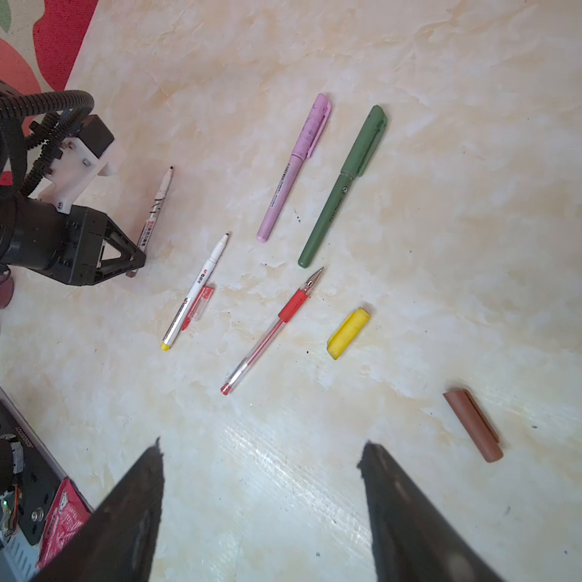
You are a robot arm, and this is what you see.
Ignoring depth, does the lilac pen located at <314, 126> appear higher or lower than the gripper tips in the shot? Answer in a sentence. The lilac pen located at <314, 126> is higher in the shot.
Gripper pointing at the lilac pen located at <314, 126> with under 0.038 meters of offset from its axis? nope
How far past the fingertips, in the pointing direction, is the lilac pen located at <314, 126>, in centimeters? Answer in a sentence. The axial distance from the jaws to the lilac pen located at <314, 126> is 26.1 centimeters.
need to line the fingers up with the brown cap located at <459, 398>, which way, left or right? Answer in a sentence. Measured against the claw, the brown cap located at <459, 398> lies right.
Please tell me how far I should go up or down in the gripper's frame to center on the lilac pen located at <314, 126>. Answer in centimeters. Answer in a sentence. For the arm to point straight at the lilac pen located at <314, 126>, its up/down shift in the gripper's frame is 6.9 centimeters up.
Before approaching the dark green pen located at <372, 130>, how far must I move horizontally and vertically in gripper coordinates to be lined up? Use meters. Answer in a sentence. In the gripper frame, pointing the fingers straight at the dark green pen located at <372, 130> calls for a shift of 0.094 meters to the right and 0.068 meters up.
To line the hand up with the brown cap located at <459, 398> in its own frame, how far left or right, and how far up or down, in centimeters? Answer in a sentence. Aligning the claw with the brown cap located at <459, 398> in the gripper's own frame takes 12.9 centimeters to the right and 7.2 centimeters down.
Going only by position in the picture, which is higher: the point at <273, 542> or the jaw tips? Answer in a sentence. In the picture, the jaw tips appear higher than the point at <273, 542>.
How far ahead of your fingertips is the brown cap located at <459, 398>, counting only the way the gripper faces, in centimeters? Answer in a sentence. To be level with the brown cap located at <459, 398>, the gripper must still advance 9.1 centimeters.
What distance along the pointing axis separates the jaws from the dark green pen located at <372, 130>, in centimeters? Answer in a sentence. The remaining forward travel before the fingers are even with the dark green pen located at <372, 130> is 22.8 centimeters.
